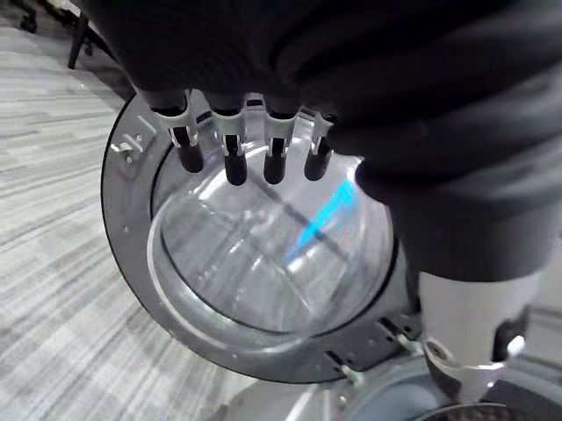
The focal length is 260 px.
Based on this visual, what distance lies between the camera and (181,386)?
56.4cm

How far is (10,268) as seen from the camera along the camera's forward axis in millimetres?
509

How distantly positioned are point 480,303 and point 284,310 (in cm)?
27.2

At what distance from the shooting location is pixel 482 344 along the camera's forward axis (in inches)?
2.65

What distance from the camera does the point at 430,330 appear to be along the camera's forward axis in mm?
78

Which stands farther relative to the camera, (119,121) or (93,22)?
(119,121)

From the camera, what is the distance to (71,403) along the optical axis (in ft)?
1.408

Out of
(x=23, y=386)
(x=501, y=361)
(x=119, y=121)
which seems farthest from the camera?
(x=23, y=386)

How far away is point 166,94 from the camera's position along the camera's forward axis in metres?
0.091

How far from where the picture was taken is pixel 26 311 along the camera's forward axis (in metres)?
0.479

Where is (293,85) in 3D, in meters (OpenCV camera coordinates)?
(0.001, -0.032, 0.062)

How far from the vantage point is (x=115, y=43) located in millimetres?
67

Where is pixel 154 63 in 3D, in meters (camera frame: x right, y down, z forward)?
(-0.035, -0.041, 0.070)

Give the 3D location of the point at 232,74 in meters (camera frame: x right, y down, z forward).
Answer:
(-0.014, -0.038, 0.069)

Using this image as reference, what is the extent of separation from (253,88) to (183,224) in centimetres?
26.4

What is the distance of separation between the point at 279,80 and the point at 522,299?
0.255 ft

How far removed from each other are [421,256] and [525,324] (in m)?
0.036

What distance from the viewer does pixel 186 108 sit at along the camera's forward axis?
0.393 feet

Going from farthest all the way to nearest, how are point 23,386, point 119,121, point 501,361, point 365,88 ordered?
point 23,386 > point 119,121 > point 501,361 > point 365,88

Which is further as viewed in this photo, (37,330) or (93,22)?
(37,330)

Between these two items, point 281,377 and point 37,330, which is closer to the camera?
point 281,377

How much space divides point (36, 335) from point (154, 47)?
0.623m

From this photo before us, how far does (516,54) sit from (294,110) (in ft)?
0.291
